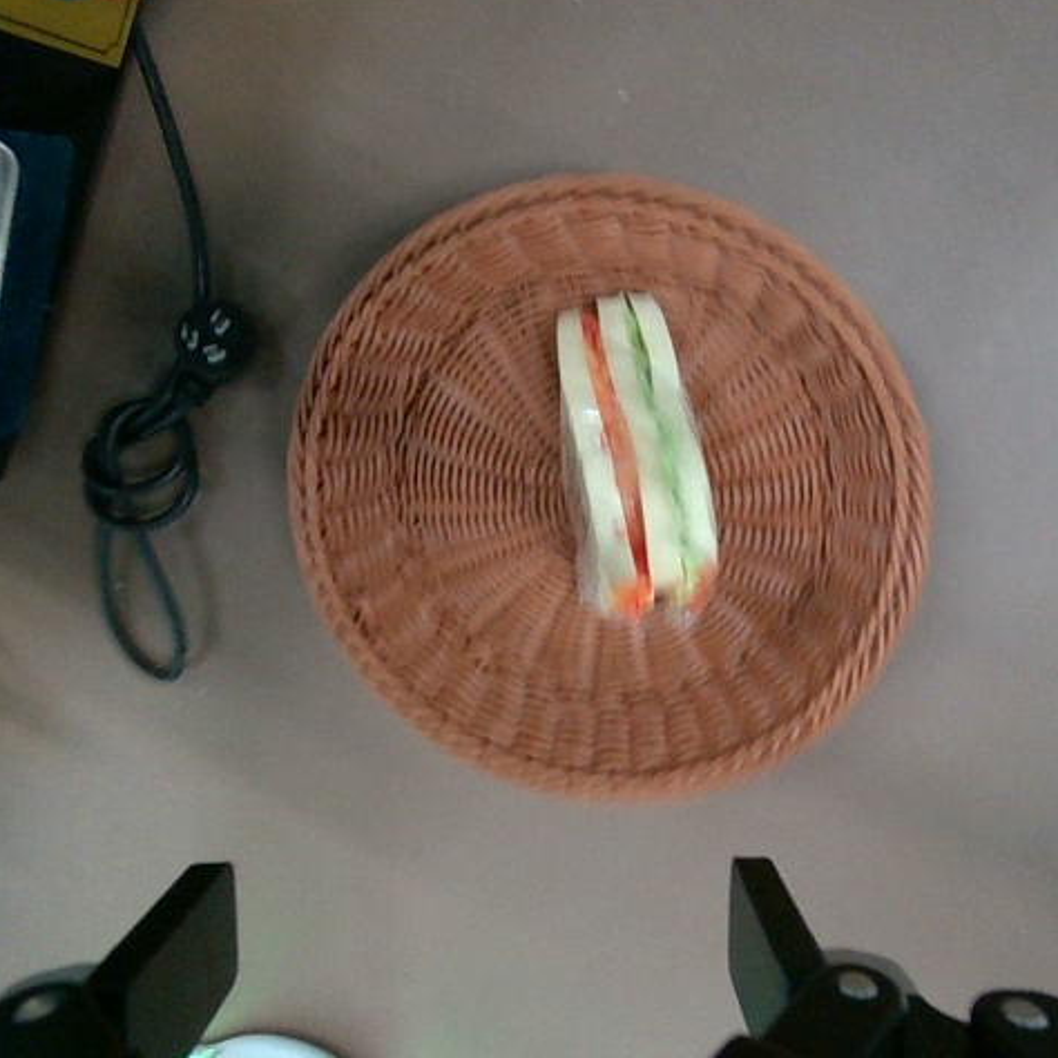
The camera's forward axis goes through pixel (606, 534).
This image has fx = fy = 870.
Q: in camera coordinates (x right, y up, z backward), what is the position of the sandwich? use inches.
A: (0.5, 1.1, -13.4)
